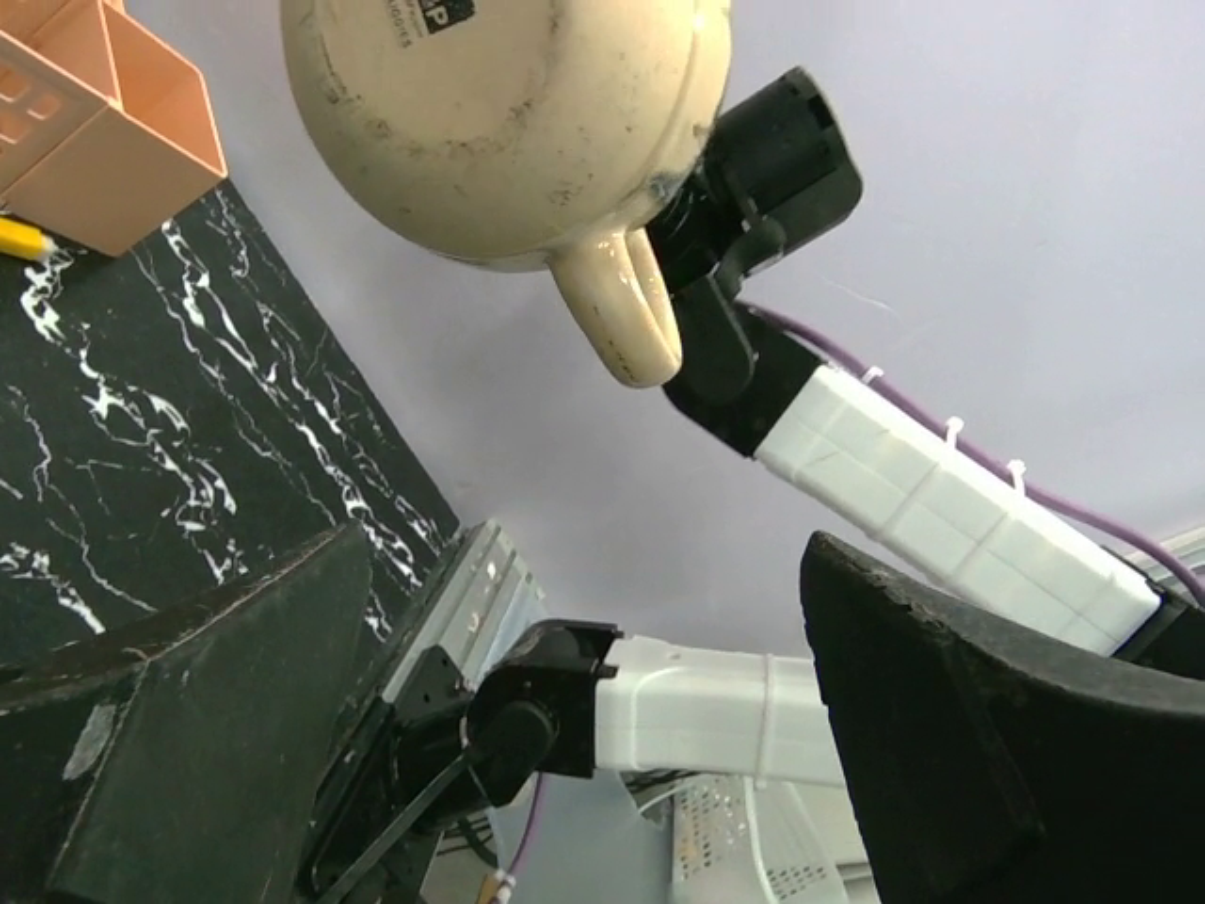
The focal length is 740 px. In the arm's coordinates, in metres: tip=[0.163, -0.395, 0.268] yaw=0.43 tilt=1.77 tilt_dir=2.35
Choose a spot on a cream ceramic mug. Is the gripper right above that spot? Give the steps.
Cream ceramic mug: pixel (513, 132)
Spot straight below the gripper: left of the picture
Gap right in the picture ≈ -0.071 m (as if seen from straight overhead; perspective puts the point's pixel right of the landing spot)
Gap up in the picture ≈ 0.032 m
Picture right, in the arm's axes = (cos(yaw), sin(yaw)) = (cos(0.43), sin(0.43)) = (0.909, 0.417)
Picture up, in the arm's axes = (-sin(yaw), cos(yaw)) = (-0.417, 0.909)
Move = gap right × picture right + gap up × picture up = -0.071 × (0.909, 0.417) + 0.032 × (-0.417, 0.909) = (-0.078, -0.001) m
New position = tip + move = (0.163, -0.395) + (-0.078, -0.001) = (0.085, -0.396) m
Length of the move = √((-0.078)² + (-0.001)²) = 0.078 m
Lined up (within 0.02 m)? 0.078 ≥ 0.02, so no
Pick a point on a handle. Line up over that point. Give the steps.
Handle: pixel (609, 274)
Spot straight below the gripper: left of the picture
Gap right in the picture ≈ -0.035 m (as if seen from straight overhead; perspective puts the point's pixel right of the landing spot)
Gap up in the picture ≈ 0.048 m
Picture right, in the arm's axes = (cos(yaw), sin(yaw)) = (cos(0.43), sin(0.43)) = (0.909, 0.417)
Picture up, in the arm's axes = (-sin(yaw), cos(yaw)) = (-0.417, 0.909)
Move = gap right × picture right + gap up × picture up = -0.035 × (0.909, 0.417) + 0.048 × (-0.417, 0.909) = (-0.052, 0.029) m
New position = tip + move = (0.163, -0.395) + (-0.052, 0.029) = (0.111, -0.366) m
Length of the move = √((-0.052)² + 0.029²) = 0.060 m
Lined up already (within 0.02 m)? 0.060 ≥ 0.02, so no
